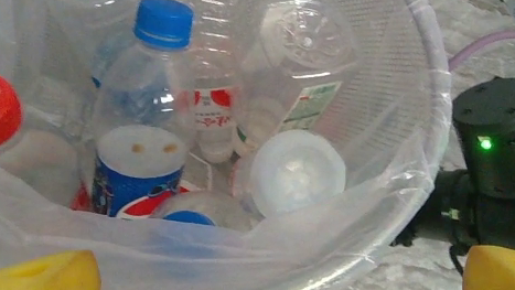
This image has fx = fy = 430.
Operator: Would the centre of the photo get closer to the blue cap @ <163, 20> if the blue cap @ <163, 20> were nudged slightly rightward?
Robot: Yes
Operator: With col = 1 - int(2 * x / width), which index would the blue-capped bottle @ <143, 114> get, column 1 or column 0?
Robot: Column 1
